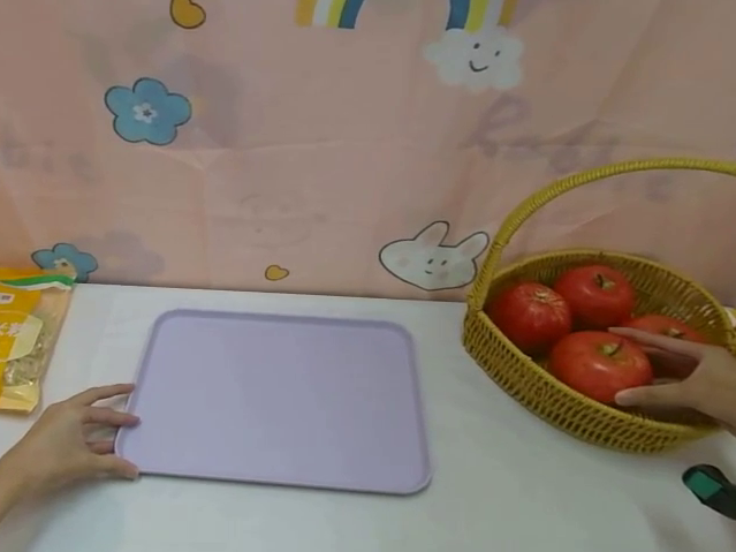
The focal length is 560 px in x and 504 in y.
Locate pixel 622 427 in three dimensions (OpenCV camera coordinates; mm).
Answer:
(224, 151, 568)

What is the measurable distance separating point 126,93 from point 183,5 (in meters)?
0.111

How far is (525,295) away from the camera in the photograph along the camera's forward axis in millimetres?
643

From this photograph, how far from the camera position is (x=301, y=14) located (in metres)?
0.473

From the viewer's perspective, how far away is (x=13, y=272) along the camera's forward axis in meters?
0.638

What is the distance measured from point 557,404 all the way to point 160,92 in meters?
0.509

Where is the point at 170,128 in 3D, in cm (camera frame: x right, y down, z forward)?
(-19.9, -16.7, 53.2)

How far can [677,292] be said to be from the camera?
70.4 cm

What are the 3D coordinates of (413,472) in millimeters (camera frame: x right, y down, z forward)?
(40, 205, 554)

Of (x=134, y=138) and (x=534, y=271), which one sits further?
(x=534, y=271)

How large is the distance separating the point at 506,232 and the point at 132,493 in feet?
1.430

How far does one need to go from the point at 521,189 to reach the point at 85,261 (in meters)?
0.531

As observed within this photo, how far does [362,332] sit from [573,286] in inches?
9.42

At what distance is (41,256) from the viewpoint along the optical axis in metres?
0.650

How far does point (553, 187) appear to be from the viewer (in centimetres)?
51.2

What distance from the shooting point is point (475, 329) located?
635mm

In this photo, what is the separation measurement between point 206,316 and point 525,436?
0.371m

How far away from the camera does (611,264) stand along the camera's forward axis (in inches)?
28.29

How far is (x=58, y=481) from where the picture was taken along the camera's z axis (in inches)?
17.68
